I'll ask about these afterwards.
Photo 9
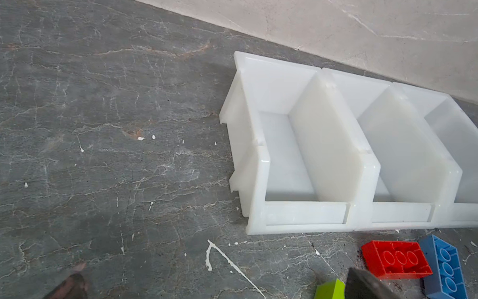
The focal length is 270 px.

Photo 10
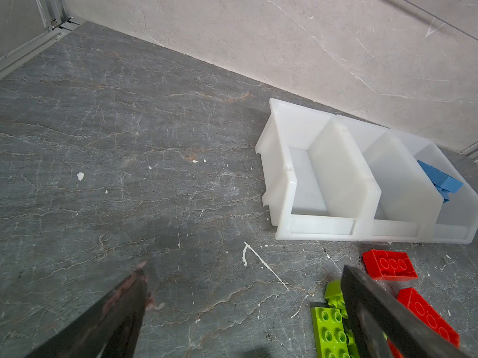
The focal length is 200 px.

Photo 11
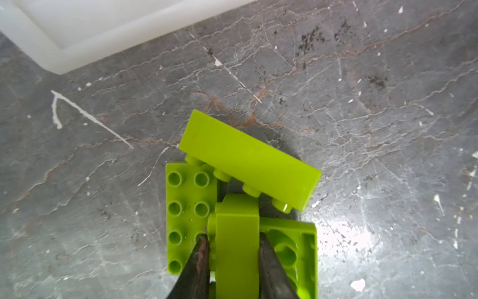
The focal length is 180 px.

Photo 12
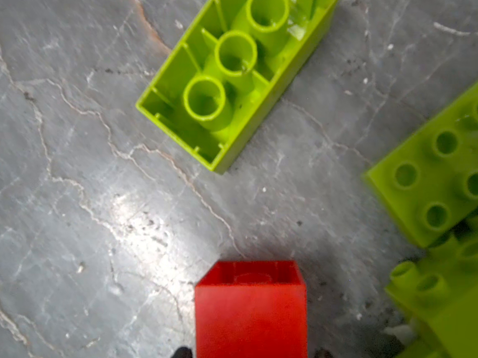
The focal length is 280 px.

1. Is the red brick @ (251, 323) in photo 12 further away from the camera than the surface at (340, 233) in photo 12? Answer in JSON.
{"result": false}
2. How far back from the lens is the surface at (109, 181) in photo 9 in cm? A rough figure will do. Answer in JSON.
{"result_cm": 25}
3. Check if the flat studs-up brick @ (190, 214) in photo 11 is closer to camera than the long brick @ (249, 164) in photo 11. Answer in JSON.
{"result": false}
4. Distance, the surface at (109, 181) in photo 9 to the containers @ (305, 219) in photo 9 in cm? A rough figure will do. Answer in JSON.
{"result_cm": 19}
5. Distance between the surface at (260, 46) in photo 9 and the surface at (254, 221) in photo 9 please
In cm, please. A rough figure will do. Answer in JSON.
{"result_cm": 34}
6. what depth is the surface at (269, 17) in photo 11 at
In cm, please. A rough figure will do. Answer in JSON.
{"result_cm": 11}
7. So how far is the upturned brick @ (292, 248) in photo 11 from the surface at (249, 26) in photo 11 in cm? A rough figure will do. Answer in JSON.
{"result_cm": 12}
